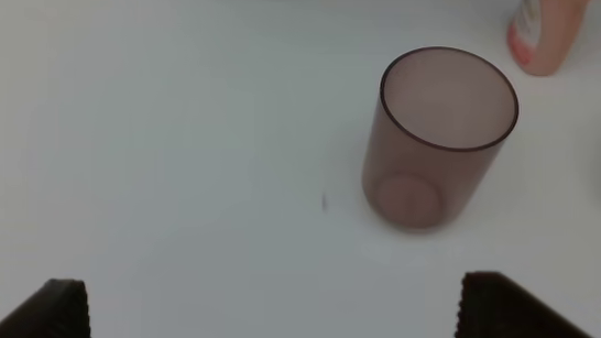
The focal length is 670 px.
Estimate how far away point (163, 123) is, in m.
0.450
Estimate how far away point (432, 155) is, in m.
0.327
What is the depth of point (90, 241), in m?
0.398
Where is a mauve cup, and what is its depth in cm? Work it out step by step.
Pixel: (445, 117)
Opposite edges: (378, 213), (476, 56)
Size in pixels = √((476 - 378)² + (213 - 56)²) = 185 px
Actual size ≈ 10.6 cm
Distance = focal length · actual size / size in pixels = 670 · 10.6 / 185 = 38.4 cm
